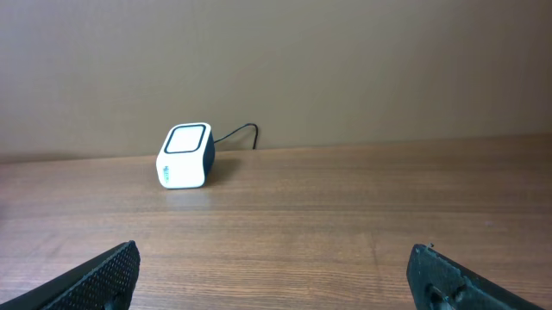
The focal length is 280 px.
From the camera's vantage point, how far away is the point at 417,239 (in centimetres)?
33.9

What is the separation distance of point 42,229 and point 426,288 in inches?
22.11

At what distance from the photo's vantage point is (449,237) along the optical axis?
0.336 meters

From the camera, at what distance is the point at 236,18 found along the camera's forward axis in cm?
52.9

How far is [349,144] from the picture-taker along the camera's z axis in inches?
23.85

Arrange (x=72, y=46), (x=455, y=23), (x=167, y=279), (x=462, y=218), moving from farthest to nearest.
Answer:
(x=72, y=46) → (x=455, y=23) → (x=462, y=218) → (x=167, y=279)

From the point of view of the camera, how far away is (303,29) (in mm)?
524

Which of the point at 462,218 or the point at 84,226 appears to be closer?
the point at 462,218

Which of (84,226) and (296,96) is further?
(296,96)

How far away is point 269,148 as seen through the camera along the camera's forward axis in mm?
644

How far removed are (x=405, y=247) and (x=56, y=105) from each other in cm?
78.3

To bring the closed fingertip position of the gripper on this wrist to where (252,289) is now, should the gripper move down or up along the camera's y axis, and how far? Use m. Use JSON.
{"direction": "down", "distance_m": 0.113}

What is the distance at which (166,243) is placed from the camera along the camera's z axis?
15.19 inches

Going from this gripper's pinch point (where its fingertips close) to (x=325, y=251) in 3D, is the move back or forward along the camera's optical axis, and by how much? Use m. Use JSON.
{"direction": "forward", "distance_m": 0.243}

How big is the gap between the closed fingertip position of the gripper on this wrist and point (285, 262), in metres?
0.255

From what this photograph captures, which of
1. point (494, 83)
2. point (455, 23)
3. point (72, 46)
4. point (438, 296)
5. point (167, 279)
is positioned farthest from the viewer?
point (72, 46)

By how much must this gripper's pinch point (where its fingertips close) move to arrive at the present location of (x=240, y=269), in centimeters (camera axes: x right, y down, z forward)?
(-3.9, 10.2, 23.4)

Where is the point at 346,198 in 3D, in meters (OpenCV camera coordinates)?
(0.112, 0.069, 0.431)

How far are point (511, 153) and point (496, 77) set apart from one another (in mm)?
147

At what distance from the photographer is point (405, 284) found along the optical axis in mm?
286

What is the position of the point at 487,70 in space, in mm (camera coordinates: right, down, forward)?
(401, -157, 518)

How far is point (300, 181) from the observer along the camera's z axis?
0.491 metres

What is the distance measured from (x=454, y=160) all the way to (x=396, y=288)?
318 millimetres

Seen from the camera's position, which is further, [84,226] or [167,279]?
[84,226]

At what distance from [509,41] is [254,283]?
23.22 inches

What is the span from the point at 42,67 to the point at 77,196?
1.055ft

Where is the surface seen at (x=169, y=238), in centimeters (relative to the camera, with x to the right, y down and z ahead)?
(-14.7, 11.9, 39.5)
